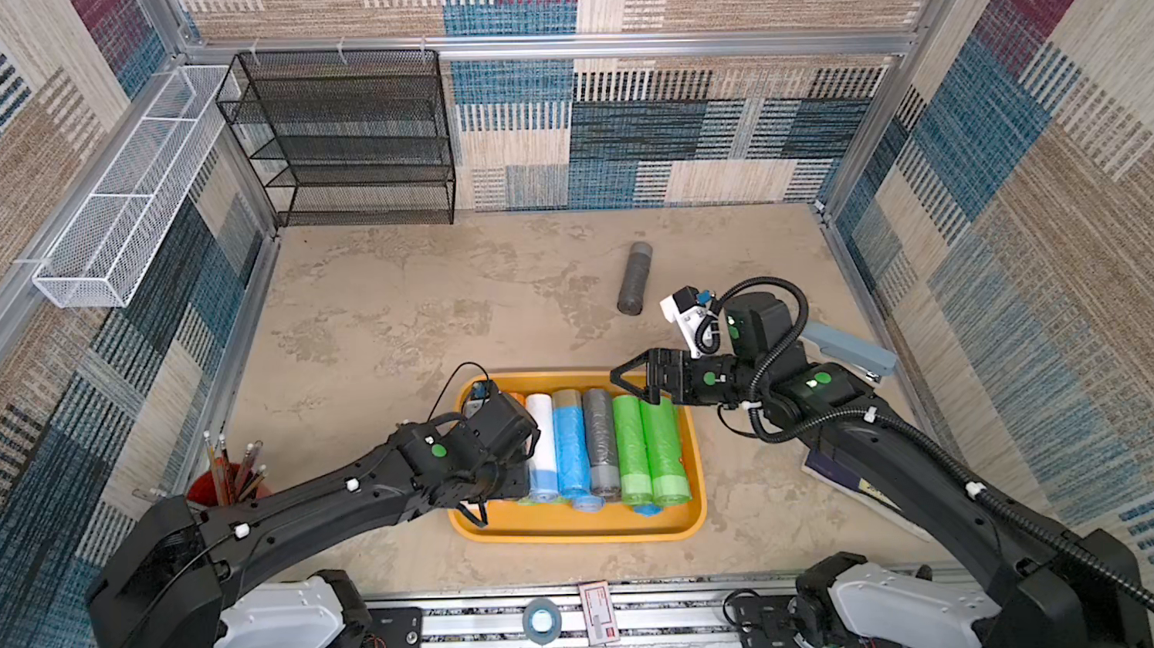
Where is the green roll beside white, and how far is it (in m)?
(634, 472), 0.807 m
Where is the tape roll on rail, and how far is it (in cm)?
(542, 637), 74.5 cm
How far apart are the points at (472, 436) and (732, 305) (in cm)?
32.2
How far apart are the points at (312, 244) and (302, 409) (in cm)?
36.7
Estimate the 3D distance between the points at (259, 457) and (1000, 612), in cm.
79.2
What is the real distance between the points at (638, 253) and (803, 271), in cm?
32.9
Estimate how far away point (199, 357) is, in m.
1.007
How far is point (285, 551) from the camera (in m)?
0.457
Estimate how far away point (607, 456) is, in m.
0.816
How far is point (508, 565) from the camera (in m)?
0.809
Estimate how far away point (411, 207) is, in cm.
124.8
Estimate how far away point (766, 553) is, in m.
0.819
